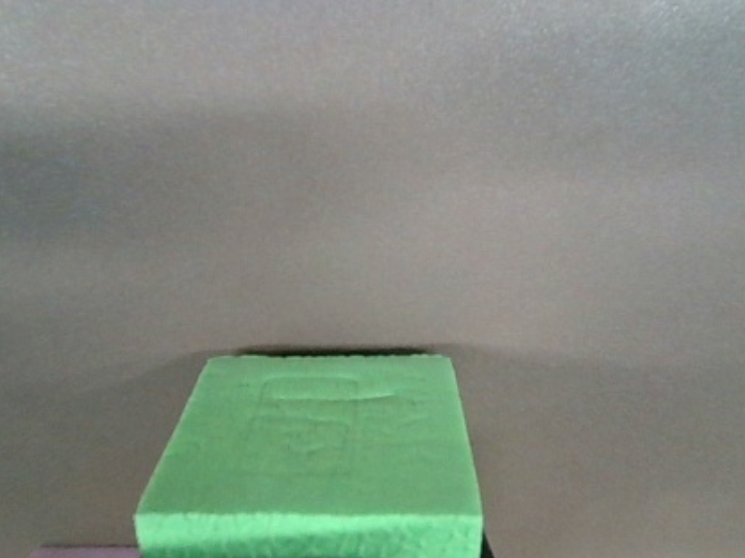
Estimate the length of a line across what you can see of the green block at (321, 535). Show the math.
True size ≈ 5.8 cm
Edges: (138, 535), (481, 535)
Size in pixels = 481 - 138 = 343 px
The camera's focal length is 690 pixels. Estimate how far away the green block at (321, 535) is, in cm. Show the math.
Depth = focal length · true size / size in pixels = 690 · 5.8 / 343 = 11.7 cm
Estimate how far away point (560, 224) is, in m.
0.17
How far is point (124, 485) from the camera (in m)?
0.19
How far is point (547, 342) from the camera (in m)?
0.18
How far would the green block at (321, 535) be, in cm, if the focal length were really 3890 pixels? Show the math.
Depth = focal length · true size / size in pixels = 3890 · 5.8 / 343 = 65.8 cm
